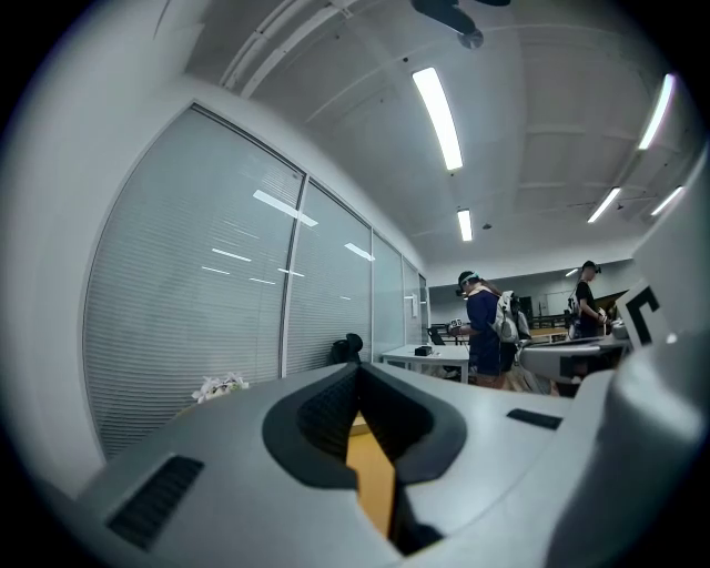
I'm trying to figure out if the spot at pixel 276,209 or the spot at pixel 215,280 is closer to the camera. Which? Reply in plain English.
Of the two, the spot at pixel 276,209 and the spot at pixel 215,280, the one nearest the camera is the spot at pixel 215,280.
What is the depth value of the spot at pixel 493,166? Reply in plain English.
The depth of the spot at pixel 493,166 is 208.7 centimeters.
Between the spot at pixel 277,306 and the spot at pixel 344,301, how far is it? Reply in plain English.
Going straight from the spot at pixel 344,301 to the spot at pixel 277,306 covers 66.6 centimeters.
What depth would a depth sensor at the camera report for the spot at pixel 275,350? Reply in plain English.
Looking through the camera, the spot at pixel 275,350 is about 95.8 centimeters away.
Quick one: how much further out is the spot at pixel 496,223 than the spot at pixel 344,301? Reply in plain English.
The difference in camera distance, the spot at pixel 496,223 minus the spot at pixel 344,301, is 199.6 centimeters.
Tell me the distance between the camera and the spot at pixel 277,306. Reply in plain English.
The range from the camera to the spot at pixel 277,306 is 100.9 centimeters.
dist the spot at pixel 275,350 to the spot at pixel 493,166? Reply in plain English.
In the real scene, the spot at pixel 275,350 and the spot at pixel 493,166 are separated by 398.1 centimeters, point to point.
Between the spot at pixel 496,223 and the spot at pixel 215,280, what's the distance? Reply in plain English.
The segment joining the spot at pixel 496,223 and the spot at pixel 215,280 has a length of 550.3 centimeters.
